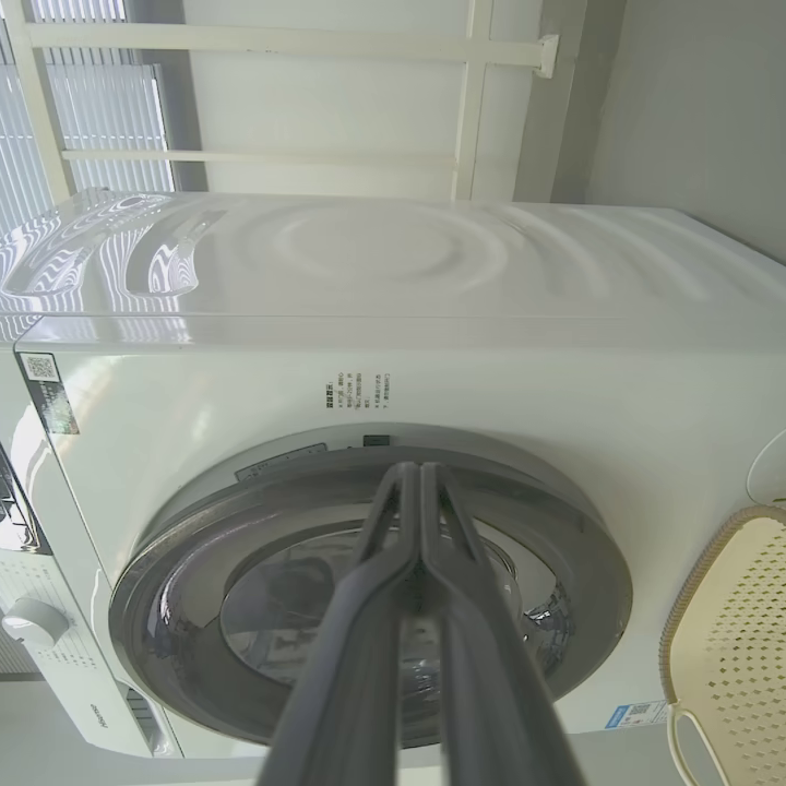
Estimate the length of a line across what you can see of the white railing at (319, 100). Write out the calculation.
True size ≈ 79.6 cm
Opposite edges: (25, 100), (481, 100)
Size in pixels = 481 − 25 = 456 px
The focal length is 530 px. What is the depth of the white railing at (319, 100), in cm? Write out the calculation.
Distance = focal length × true size / size in pixels = 530 × 79.6 / 456 = 92.5 cm
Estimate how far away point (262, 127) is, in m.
0.99
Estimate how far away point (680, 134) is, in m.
0.73
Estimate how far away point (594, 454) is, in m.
0.42
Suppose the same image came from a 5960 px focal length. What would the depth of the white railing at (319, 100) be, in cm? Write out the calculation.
Distance = focal length × true size / size in pixels = 5960 × 79.6 / 456 = 1040.4 cm
